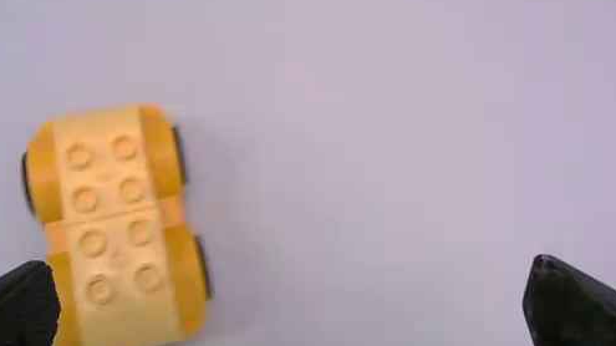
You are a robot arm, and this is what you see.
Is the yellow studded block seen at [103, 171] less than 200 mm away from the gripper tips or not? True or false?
True
